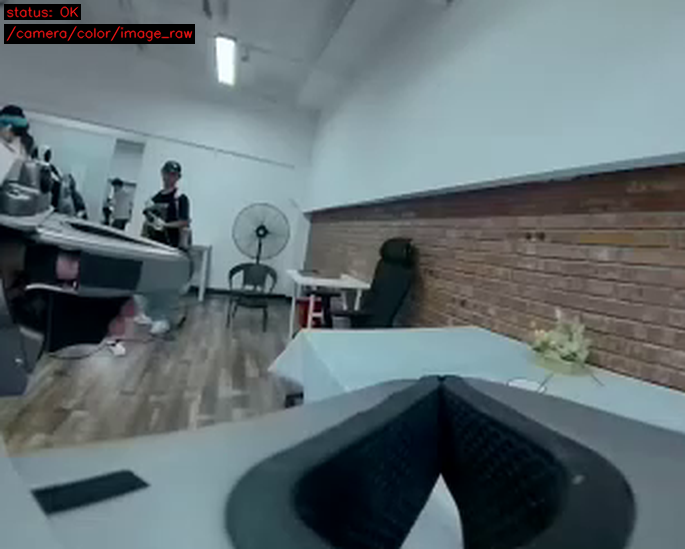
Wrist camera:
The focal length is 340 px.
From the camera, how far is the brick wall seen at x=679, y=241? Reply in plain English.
Approximately 63.4 centimetres.
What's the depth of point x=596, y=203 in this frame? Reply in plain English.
90.8 centimetres or so.
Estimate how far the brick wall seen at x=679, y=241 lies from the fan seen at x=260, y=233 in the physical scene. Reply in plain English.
It's about 468.2 centimetres.
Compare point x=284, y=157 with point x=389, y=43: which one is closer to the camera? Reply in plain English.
It's point x=389, y=43.
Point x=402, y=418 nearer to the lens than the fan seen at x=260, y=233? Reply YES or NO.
YES.
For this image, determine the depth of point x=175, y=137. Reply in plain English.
469.6 centimetres or so.
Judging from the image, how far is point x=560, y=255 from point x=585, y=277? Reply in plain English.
Just about 13.7 centimetres.
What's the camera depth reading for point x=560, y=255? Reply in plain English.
Its depth is about 105.7 centimetres.
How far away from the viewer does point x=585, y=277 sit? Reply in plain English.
The depth is 95.5 centimetres.
